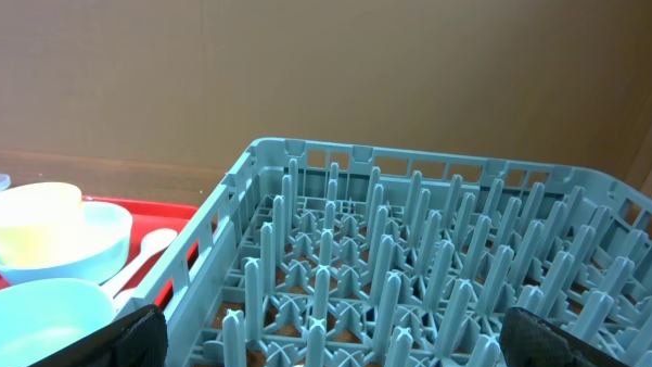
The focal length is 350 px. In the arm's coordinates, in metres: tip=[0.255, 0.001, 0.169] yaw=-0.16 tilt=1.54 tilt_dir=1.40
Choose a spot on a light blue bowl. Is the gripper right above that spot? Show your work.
Light blue bowl: pixel (49, 311)
Spot straight below the gripper: below the picture
Offset right in the picture ≈ -0.216 m
Offset up in the picture ≈ 0.139 m
Picture right, in the arm's axes = (cos(yaw), sin(yaw)) = (cos(-0.16), sin(-0.16)) = (0.987, -0.159)
Picture up, in the arm's axes = (-sin(yaw), cos(yaw)) = (0.159, 0.987)
Move = offset right × picture right + offset up × picture up = -0.216 × (0.987, -0.159) + 0.139 × (0.159, 0.987) = (-0.191, 0.172) m
Goal = tip + move = (0.255, 0.001) + (-0.191, 0.172) = (0.064, 0.173) m
Length of the move = √((-0.191)² + 0.172²) = 0.257 m
Lined up (within 0.02 m)? 0.257 ≥ 0.02, so no
